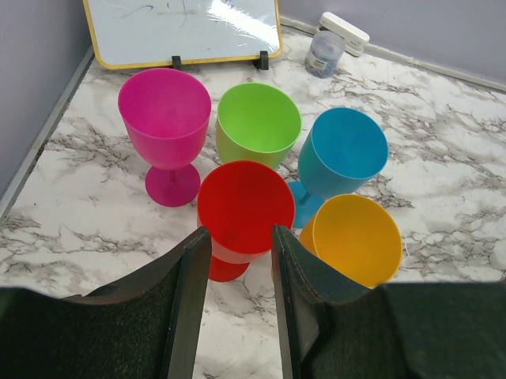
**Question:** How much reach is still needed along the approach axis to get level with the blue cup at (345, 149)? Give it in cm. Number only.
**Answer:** 19.1

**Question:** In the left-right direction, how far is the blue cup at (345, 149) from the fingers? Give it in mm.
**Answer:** 114 right

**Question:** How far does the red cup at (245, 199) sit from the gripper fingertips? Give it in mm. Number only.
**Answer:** 139

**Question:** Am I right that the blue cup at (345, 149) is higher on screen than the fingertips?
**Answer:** yes

